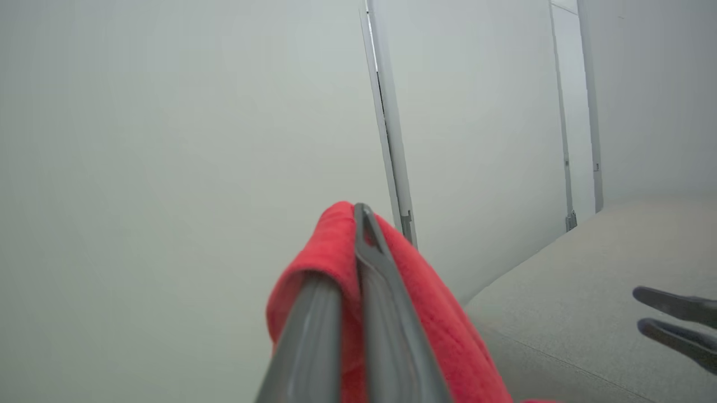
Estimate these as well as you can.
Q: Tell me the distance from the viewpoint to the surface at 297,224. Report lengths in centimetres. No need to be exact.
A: 62cm.
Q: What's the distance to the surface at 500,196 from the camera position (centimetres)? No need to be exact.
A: 105cm.
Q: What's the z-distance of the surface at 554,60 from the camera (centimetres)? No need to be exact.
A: 125cm.
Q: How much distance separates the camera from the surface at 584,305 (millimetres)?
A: 463mm.
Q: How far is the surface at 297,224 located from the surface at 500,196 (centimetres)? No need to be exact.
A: 81cm.
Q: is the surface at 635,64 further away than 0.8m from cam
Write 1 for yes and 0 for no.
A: 1
